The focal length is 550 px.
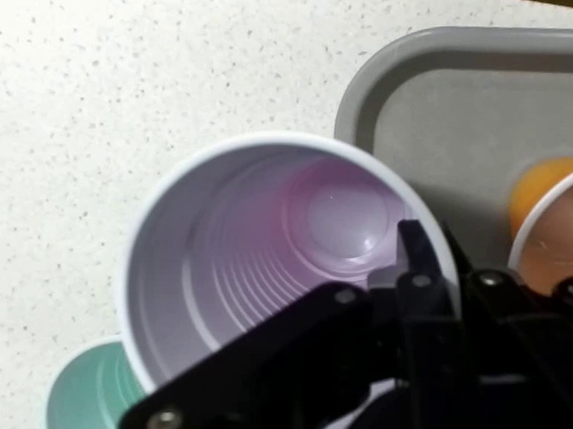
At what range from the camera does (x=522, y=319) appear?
103 mm

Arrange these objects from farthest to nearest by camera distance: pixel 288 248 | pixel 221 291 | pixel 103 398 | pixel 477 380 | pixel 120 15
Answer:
1. pixel 120 15
2. pixel 103 398
3. pixel 288 248
4. pixel 221 291
5. pixel 477 380

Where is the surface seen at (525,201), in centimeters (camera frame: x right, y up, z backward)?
(11.7, 0.6, -26.0)

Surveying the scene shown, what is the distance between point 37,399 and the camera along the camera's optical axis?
382 millimetres

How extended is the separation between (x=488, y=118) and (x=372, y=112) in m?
0.063

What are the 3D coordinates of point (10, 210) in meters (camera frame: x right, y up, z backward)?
(-0.173, 0.003, -0.358)

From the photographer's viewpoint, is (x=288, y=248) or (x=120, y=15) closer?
(x=288, y=248)

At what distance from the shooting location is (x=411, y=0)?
28.8 cm

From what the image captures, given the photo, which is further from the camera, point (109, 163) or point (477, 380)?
point (109, 163)

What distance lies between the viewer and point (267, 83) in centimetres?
30.8

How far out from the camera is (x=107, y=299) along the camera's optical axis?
1.164 feet

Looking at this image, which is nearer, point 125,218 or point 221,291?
point 221,291

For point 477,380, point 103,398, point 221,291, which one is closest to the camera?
point 477,380

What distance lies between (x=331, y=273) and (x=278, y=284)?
0.036 meters

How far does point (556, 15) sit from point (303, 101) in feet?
0.461

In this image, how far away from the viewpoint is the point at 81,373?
0.872 feet

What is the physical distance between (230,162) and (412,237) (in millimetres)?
59

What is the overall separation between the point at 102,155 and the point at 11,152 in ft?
0.199

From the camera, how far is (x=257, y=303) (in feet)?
0.674

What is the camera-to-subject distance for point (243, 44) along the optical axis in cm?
30.7

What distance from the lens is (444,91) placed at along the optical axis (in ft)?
0.951

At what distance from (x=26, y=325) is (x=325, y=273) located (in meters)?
0.229

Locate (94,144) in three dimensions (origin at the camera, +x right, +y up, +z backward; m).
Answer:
(-0.114, 0.042, -0.336)
